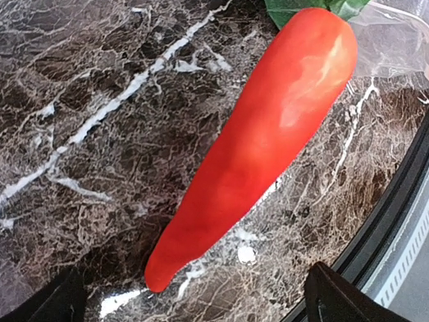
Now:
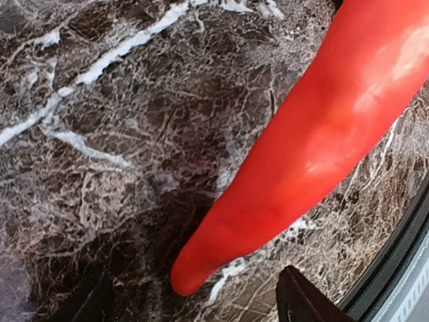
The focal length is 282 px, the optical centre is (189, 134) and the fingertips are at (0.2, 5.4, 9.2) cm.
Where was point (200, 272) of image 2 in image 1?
[163, 273]
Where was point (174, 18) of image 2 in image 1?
[137, 85]
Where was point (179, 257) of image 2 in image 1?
[148, 263]
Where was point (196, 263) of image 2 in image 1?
[158, 266]
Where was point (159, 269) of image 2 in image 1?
[137, 272]
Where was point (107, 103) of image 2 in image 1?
[92, 156]
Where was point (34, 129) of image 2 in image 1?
[42, 177]
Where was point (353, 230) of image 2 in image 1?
[305, 239]
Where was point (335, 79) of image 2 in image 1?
[238, 133]
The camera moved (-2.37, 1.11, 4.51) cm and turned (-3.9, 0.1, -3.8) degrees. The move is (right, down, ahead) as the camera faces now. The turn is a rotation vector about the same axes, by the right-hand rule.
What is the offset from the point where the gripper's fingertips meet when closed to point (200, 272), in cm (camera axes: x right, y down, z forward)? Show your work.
Match in image 1: (163, 273)
Lens distortion: too large to triangulate
Depth by eye ≈ 10.0 cm
Right of the camera ≈ 0.4 cm
Down from the camera ≈ 5.3 cm
From the fingertips = (right, down, depth) - fingertips = (0.4, 5.3, 10.0) - (0.2, 5.4, 9.2) = (0.2, -0.1, 0.8) cm
Is that point where the fingertips would close? maybe
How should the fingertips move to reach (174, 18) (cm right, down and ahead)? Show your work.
Match in image 1: (137, 85)
Lens distortion: too large to triangulate
Depth by eye ≈ 12.8 cm
Right of the camera ≈ -0.7 cm
Down from the camera ≈ -5.6 cm
From the fingertips = (right, down, depth) - fingertips = (-0.7, -5.6, 12.8) - (0.2, 5.4, 9.2) = (-0.9, -11.0, 3.6) cm
Is that point where the fingertips would close? no
